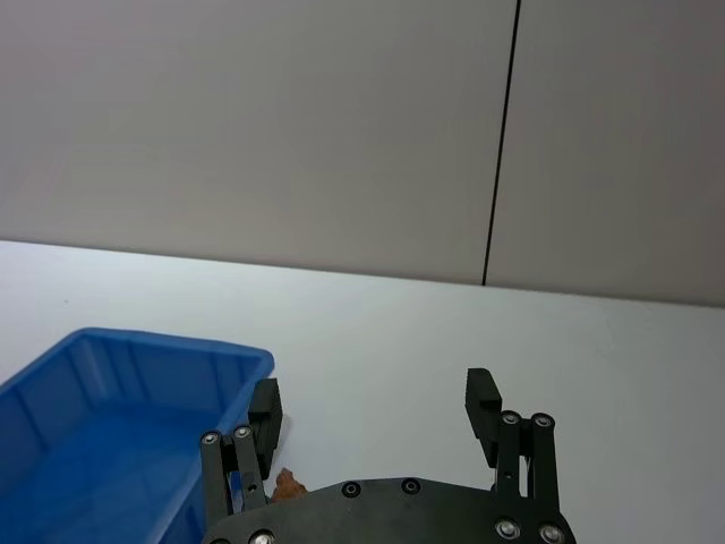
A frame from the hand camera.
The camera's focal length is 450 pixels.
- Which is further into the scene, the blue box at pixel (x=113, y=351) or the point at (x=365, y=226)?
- the point at (x=365, y=226)
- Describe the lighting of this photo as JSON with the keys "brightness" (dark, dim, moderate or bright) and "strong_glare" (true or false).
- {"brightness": "moderate", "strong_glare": false}
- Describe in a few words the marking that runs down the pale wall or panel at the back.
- A thin, dark, near-vertical line
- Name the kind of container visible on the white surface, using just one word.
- Bin
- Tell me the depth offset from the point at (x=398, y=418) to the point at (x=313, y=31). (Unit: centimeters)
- 9.7 cm
